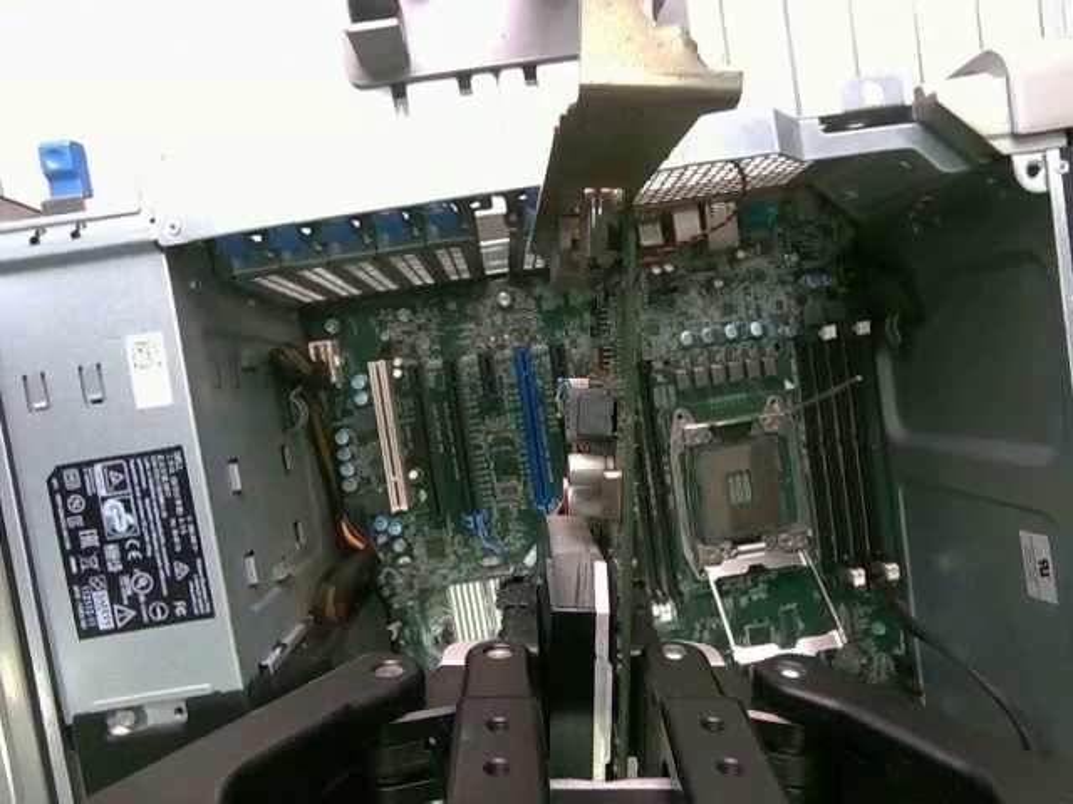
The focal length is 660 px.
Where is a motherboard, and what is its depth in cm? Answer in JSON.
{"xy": [466, 386], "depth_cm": 38.4}
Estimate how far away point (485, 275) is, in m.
0.374
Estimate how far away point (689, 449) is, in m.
0.388
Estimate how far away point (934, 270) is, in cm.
32.9
